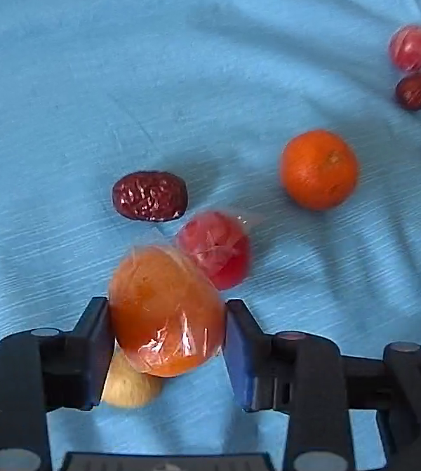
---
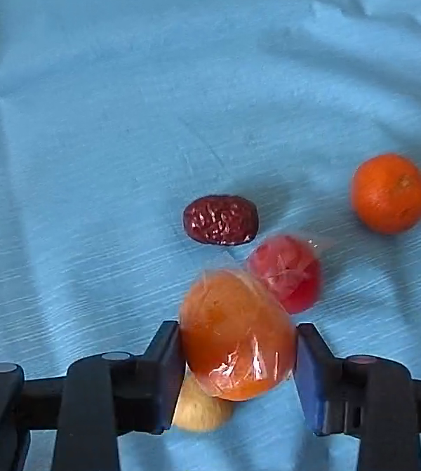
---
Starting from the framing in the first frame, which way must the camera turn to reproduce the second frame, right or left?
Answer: left
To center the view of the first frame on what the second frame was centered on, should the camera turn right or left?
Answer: left
